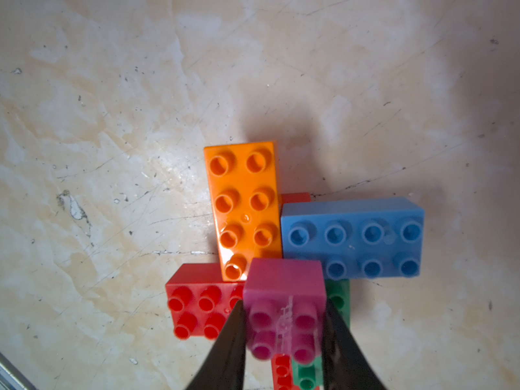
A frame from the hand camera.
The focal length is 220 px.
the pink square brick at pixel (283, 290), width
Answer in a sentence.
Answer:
The span of the pink square brick at pixel (283, 290) from edge to edge is 3.0 cm.
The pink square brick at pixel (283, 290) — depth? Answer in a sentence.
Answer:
The camera sees the pink square brick at pixel (283, 290) at a depth of 8.2 cm.
